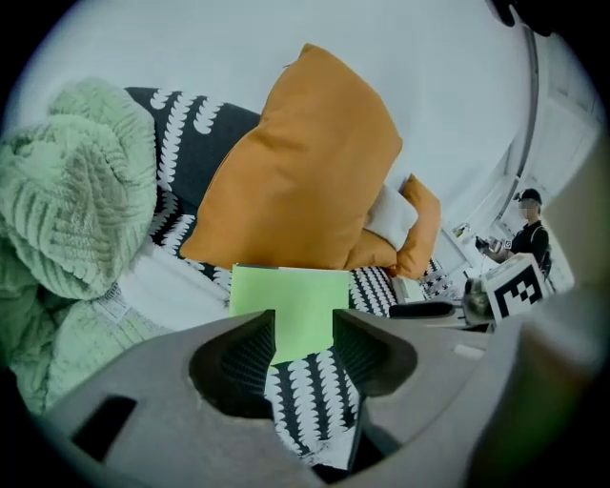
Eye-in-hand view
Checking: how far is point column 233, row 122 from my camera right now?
Approx. 249mm.

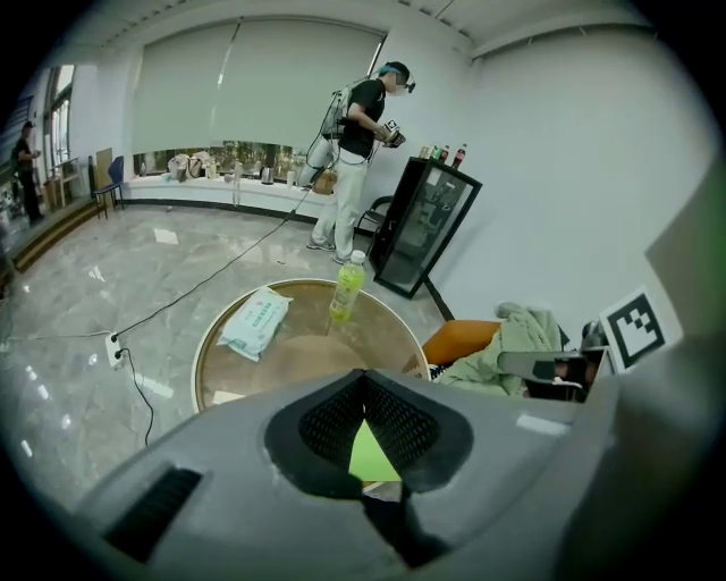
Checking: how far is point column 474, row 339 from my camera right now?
Approx. 506mm.

